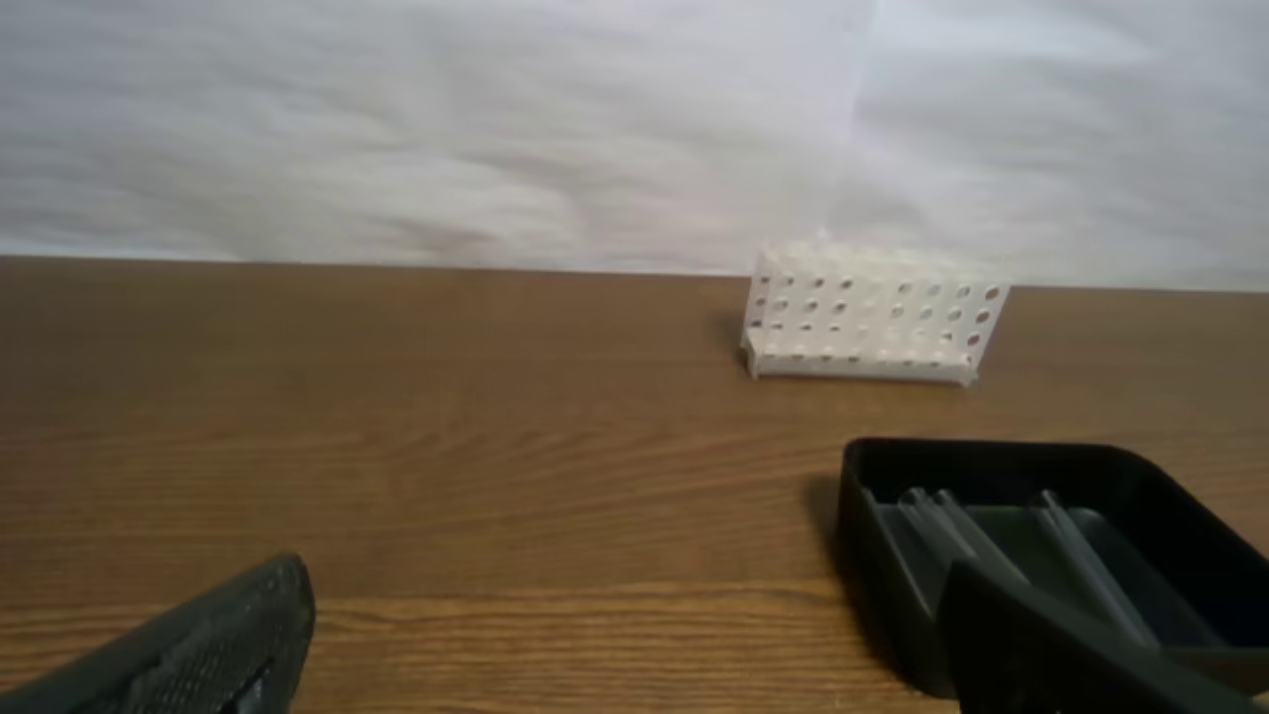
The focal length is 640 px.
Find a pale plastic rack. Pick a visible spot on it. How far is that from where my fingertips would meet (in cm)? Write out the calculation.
Where the fingertips would meet: pixel (623, 595), depth ~ 9.7 cm
Pale plastic rack: pixel (875, 314), depth ~ 47.6 cm
Forward = object depth - fingertip depth = 47.6 - 9.7 = 37.9 cm
Right of the fingertips ~ 18.8 cm
Down from the fingertips ~ -6.9 cm
Distance = sqrt(forward**2 + right**2 + down**2) = sqrt(37.9**2 + 18.8**2 + (-6.9)**2) = 42.9 cm
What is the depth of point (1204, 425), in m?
0.482
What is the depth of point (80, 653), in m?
0.259
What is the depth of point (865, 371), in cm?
49.9
